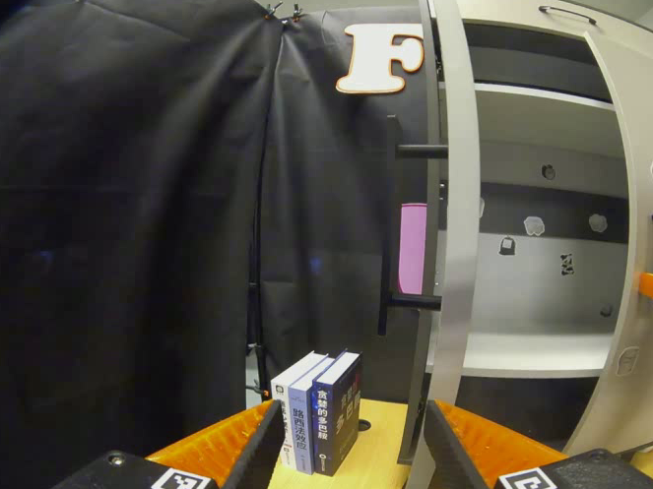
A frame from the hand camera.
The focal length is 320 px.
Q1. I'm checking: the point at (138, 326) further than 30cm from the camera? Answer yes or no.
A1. yes

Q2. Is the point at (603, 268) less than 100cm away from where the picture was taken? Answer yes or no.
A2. yes

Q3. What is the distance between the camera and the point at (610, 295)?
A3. Estimated at 47.8cm.

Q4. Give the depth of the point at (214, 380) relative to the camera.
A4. The point at (214, 380) sits about 67.8cm away.

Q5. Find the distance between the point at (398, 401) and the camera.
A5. 73.0cm.

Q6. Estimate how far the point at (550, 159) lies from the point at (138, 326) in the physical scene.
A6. My estimate is 93.2cm.

